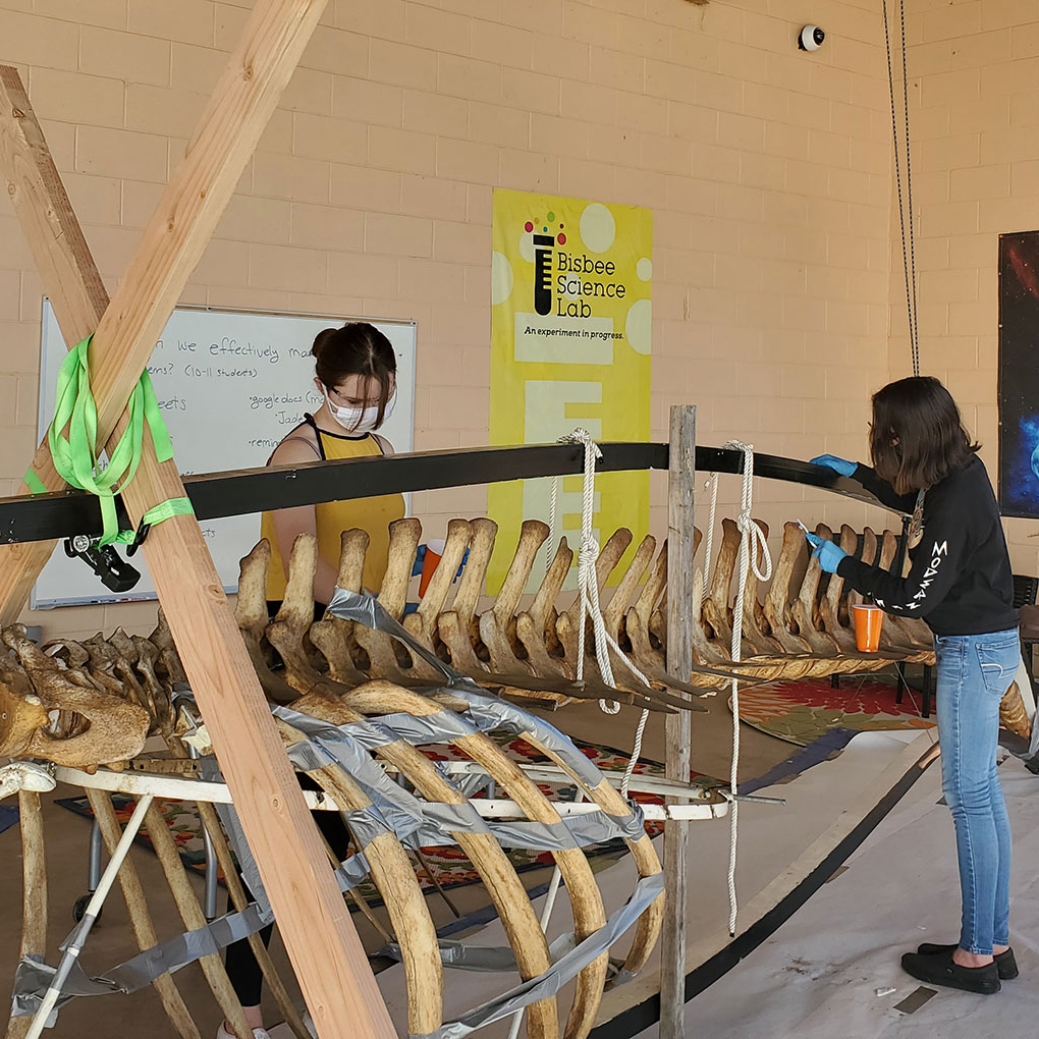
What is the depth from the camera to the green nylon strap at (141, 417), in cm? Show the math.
Edge pixels: (70, 349), (136, 540)
True size across the line of sight ~ 22.7 cm
Apparent size = sqrt((136 - 70)**2 + (540 - 349)**2) = 202 px
Focal length ~ 1280 px
Depth = focal length * true size / apparent size = 1280 * 22.7 / 202 = 143.8 cm
